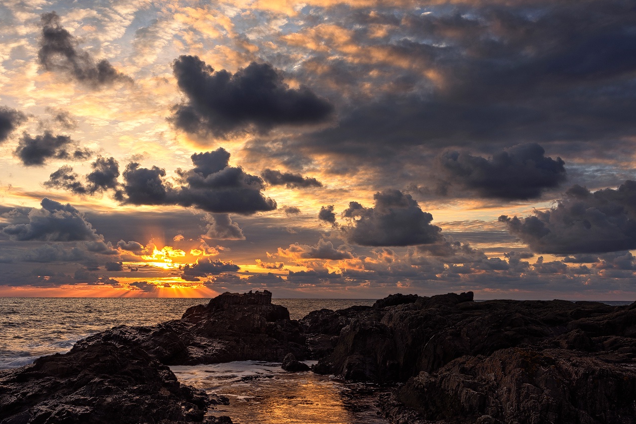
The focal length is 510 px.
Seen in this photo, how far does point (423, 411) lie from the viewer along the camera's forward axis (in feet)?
68.6

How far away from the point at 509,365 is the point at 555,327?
17594mm

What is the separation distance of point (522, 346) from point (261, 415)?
51.0 feet

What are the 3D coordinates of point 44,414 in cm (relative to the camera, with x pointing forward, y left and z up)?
(1719, 985, -734)

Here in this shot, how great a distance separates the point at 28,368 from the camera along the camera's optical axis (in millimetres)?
21375

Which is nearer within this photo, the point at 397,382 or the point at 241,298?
the point at 397,382

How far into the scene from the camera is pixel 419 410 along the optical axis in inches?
835

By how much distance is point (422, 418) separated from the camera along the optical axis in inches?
798

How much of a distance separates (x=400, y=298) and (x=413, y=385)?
38680mm

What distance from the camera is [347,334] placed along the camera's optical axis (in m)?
39.2

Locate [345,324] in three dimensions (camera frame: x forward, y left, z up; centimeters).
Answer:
(6077, -308, -1361)

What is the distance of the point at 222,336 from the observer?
154ft

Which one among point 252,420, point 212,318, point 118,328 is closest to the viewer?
point 252,420

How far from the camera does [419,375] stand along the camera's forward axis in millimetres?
23485

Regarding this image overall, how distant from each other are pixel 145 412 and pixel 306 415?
27.1 ft

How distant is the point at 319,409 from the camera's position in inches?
945

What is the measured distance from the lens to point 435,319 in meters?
35.6

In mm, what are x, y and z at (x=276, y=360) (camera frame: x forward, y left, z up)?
(45424, 3869, -13525)

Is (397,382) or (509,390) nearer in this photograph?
(509,390)

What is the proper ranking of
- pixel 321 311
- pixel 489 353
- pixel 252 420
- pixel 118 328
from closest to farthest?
pixel 252 420
pixel 489 353
pixel 118 328
pixel 321 311

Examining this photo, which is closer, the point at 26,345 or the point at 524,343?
the point at 524,343

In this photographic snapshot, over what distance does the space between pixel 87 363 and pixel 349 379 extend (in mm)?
18667

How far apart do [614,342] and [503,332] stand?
6525 mm
